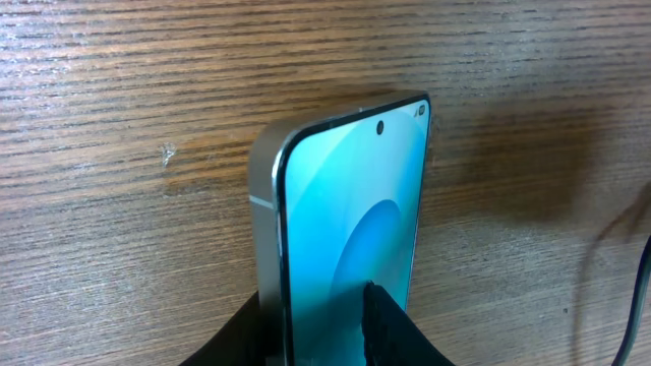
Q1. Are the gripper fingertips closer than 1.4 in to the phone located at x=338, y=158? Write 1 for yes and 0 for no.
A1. 0

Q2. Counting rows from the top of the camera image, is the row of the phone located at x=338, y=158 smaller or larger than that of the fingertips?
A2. smaller

